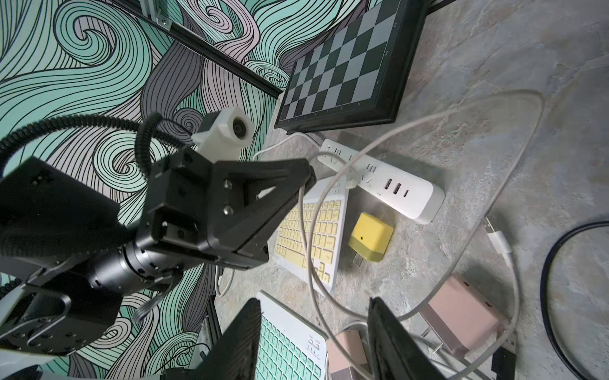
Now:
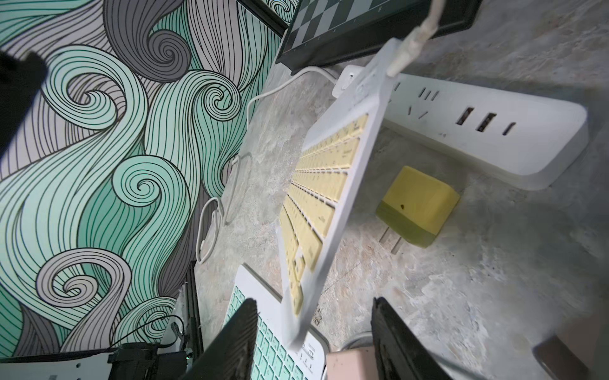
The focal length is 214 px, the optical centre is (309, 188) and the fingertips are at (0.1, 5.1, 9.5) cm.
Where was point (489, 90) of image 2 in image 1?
[398, 170]
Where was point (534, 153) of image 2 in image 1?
[416, 206]
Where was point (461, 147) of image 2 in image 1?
[387, 201]
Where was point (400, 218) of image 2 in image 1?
[361, 245]
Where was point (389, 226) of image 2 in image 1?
[357, 251]
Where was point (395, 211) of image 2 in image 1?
[358, 241]
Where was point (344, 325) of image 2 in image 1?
[338, 321]
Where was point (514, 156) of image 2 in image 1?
[408, 208]
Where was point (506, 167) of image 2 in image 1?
[406, 214]
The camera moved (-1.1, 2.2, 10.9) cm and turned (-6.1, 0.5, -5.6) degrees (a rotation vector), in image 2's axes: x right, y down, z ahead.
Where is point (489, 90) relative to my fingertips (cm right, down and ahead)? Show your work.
In image 1: (398, 170)
Lens distortion: small
Corrected for the turn = (398, 170) rotated by (6.1, -0.5, 5.6) degrees = (399, 156)
Parallax in x = 399 - 489 = -90 px
Pixels from centre = 399 - 309 = 90 px
Depth = (focal length * move right - pixels from centre * move ahead) / parallax = (214 * (-1.1) - 90 * 10.9) / (-90) = (-235.4 - 981) / (-90) = -1216.4 / (-90) = 13.5 cm
Right of the camera ≈ 11.3 cm
Down from the camera ≈ -5.8 cm
Offset = (right, down, depth) - fingertips = (11.3, -5.8, 13.5) - (0.1, 5.1, 9.5) = (11.2, -10.9, 4.0) cm
Between the fingers? no
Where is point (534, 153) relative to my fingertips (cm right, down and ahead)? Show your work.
In image 1: (416, 206)
Lens distortion: small
Corrected for the turn = (416, 206) rotated by (6.1, -0.5, 5.6) degrees = (412, 193)
Parallax in x = 412 - 534 = -122 px
Pixels from centre = 412 - 309 = 103 px
Depth = (focal length * move right - pixels from centre * move ahead) / parallax = (214 * (-1.1) - 103 * 10.9) / (-122) = (-235.4 - 1122.7) / (-122) = -1358.1 / (-122) = 11.1 cm
Right of the camera = (x - centre x) * depth / focal length = (534 - 309) * 11.1 / 214 = 11.7 cm
Down from the camera = (y - centre y) * depth / focal length = (153 - 188) * 11.1 / 214 = -1.8 cm
Offset = (right, down, depth) - fingertips = (11.7, -1.8, 11.1) - (0.1, 5.1, 9.5) = (11.6, -6.9, 1.6) cm
Between the fingers? no
